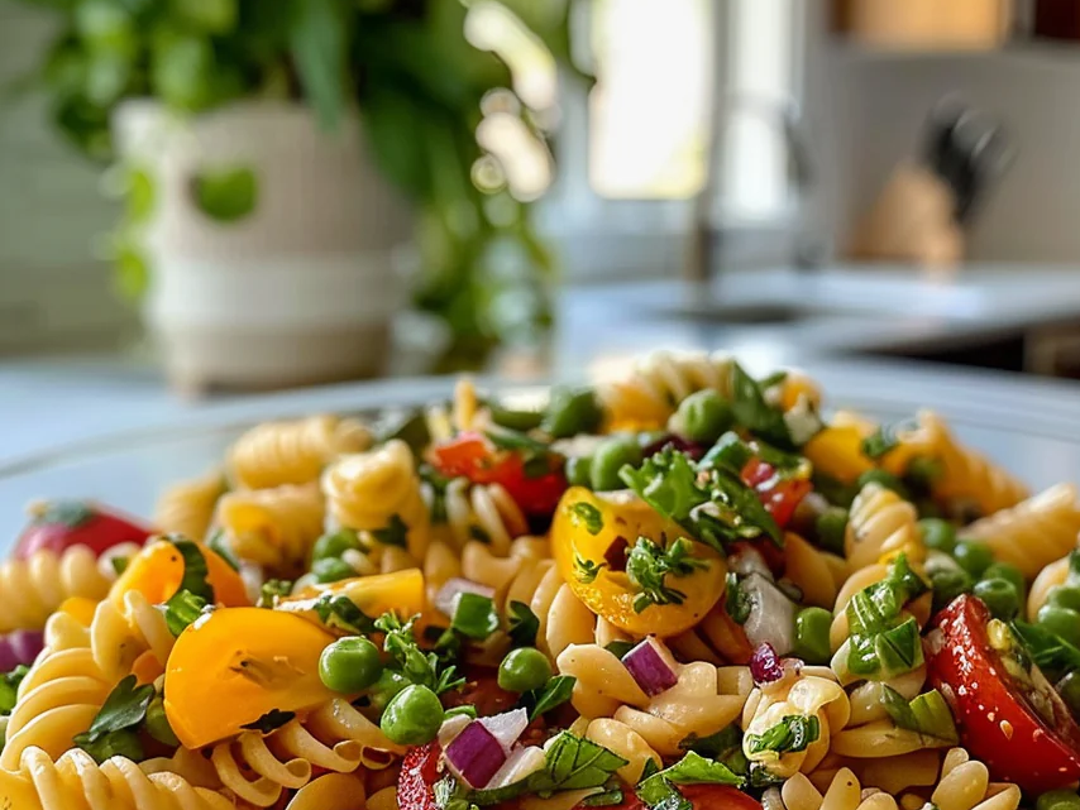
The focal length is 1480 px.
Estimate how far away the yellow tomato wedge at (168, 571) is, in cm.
22.3
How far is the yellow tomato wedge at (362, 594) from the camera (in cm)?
21.7
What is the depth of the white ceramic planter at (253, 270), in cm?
53.4
